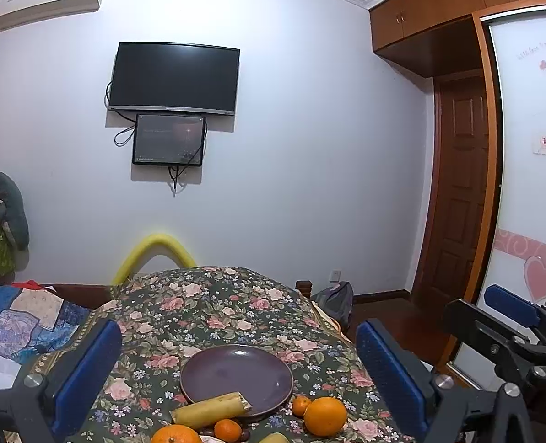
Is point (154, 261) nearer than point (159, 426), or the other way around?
point (159, 426)

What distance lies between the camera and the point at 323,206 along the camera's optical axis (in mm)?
1925

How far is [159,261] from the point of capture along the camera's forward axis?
5.203ft

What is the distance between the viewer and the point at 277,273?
6.228 ft

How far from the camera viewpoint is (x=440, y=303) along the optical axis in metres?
1.95

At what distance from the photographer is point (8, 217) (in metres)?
1.08

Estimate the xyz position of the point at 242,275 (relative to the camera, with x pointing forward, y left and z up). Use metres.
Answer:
(0.919, 0.101, -0.179)

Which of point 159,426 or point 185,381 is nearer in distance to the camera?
point 159,426

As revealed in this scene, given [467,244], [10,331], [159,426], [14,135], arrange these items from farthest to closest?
[467,244] → [14,135] → [10,331] → [159,426]

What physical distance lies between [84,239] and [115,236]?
0.650ft

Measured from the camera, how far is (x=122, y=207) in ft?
4.80

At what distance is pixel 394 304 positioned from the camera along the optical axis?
226.6 cm

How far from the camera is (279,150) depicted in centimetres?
174.3

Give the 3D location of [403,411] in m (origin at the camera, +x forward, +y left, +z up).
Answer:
(0.069, -0.045, -0.060)

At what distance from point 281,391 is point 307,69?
6.116 ft

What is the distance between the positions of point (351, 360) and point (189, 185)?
133.8 centimetres

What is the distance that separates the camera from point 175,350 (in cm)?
51.7

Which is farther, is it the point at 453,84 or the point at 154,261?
the point at 453,84

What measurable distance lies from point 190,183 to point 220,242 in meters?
0.41

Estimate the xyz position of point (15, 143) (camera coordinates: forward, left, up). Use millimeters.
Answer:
(1126, 1533, 525)

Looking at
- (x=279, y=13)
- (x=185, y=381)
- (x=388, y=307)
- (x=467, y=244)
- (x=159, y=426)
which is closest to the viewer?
(x=159, y=426)

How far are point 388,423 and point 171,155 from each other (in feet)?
4.92

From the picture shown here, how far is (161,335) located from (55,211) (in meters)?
1.32
